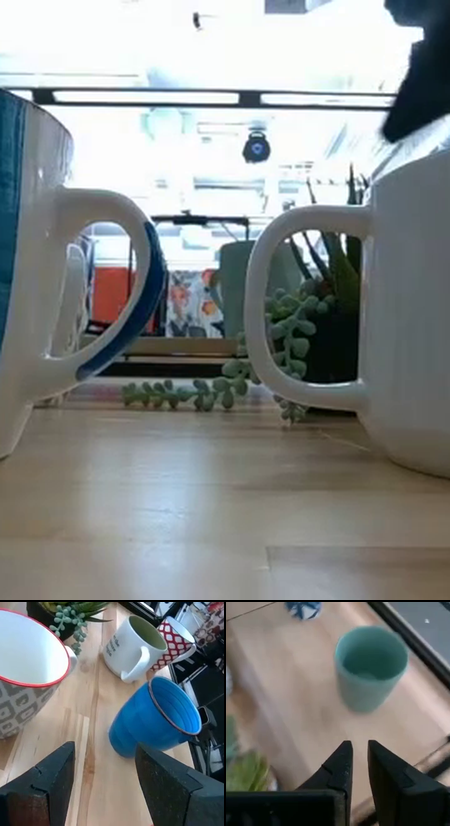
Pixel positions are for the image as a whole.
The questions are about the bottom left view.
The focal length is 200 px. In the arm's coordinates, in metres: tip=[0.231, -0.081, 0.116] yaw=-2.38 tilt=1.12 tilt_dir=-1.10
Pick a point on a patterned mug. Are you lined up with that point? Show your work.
Patterned mug: at (7, 680)
Spot straight below the gripper: (33, 808)
Gap right in the picture ≈ -0.061 m
Gap up in the picture ≈ 0.047 m
Picture right, in the arm's axes = (cos(yaw), sin(yaw)) = (cos(-2.38), sin(-2.38)) = (-0.724, -0.690)
Picture up, in the arm's axes = (-sin(yaw), cos(yaw)) = (0.690, -0.724)
Move = gap right * picture right + gap up * picture up = -0.061 * (-0.724, -0.690) + 0.047 * (0.690, -0.724) = (0.077, 0.008) m
Target = tip + move = (0.231, -0.081) + (0.077, 0.008) = (0.308, -0.073) m
Distance to move = sqrt(0.077^2 + 0.008^2) = 0.077 m
Lined up (within 0.02 m)? 0.077 >= 0.02, so no
